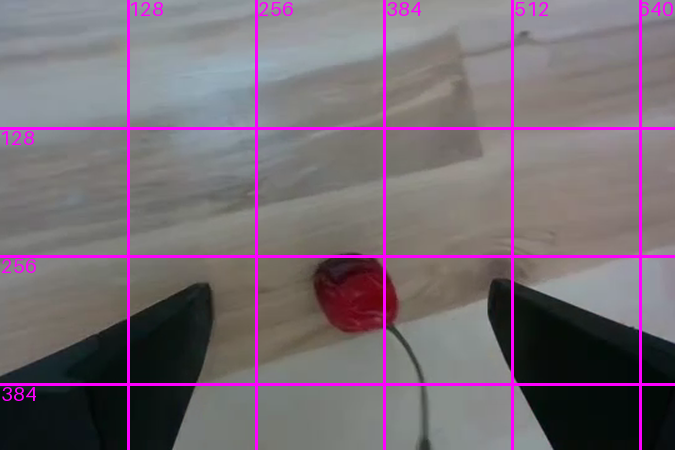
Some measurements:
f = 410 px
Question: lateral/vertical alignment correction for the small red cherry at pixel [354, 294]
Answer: The offset is 1 mm to the right and 4 mm up.

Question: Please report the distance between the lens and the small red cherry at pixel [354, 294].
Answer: I'd say 104 mm.

